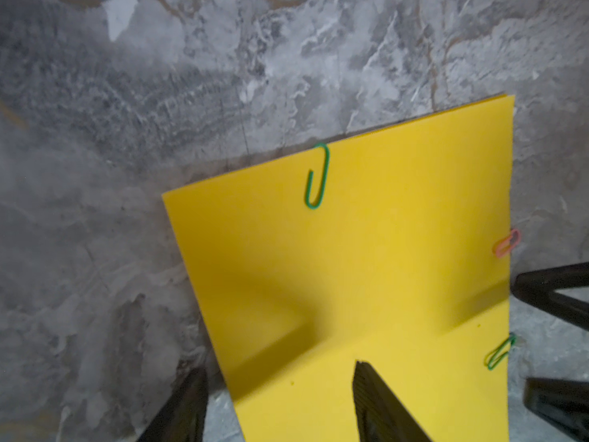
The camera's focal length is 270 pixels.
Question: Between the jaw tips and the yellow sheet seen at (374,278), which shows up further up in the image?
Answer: In the image, the yellow sheet seen at (374,278) appears further up.

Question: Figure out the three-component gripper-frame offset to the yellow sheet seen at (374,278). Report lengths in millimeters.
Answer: The yellow sheet is 38 mm right, 20 mm up and 26 mm forward.

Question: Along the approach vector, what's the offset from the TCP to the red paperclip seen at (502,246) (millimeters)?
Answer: The red paperclip seen at (502,246): 52 mm.

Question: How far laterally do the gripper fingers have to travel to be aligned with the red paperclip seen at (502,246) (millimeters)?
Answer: It comes to 110 mm right.

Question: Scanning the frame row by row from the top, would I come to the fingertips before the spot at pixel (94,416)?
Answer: Yes.

